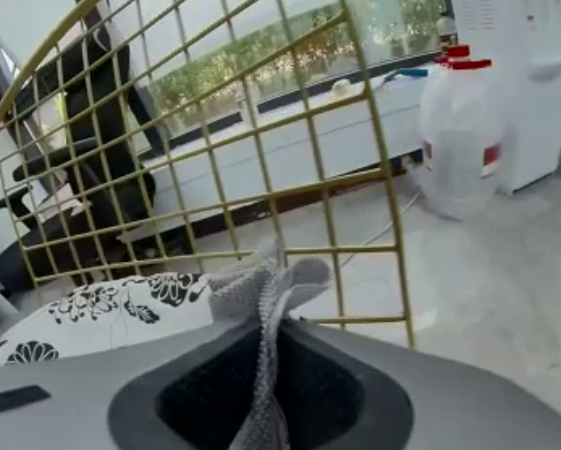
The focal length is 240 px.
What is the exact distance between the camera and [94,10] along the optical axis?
667 mm

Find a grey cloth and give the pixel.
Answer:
[257,421]

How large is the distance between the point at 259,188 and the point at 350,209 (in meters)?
0.376

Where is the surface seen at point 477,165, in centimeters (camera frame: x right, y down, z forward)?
(55.6, -15.3, 56.8)

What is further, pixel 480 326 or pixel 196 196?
pixel 196 196

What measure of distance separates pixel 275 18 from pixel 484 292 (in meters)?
1.273

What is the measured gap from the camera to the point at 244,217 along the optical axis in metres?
1.076

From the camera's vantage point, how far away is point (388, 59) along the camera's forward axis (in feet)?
3.317

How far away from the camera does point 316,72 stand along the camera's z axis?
1.051 metres

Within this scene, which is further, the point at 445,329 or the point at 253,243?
the point at 253,243

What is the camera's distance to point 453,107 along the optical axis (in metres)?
0.510

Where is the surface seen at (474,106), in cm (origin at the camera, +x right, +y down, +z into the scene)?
(49.8, -28.8, 48.3)

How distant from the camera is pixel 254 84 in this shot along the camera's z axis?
1.073m

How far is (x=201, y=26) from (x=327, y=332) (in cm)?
127.8

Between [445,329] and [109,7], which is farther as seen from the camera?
[109,7]

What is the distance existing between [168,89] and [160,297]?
47.84 inches

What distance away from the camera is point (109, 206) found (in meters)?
0.578

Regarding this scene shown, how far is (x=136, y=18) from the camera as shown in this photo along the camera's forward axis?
2.614 ft
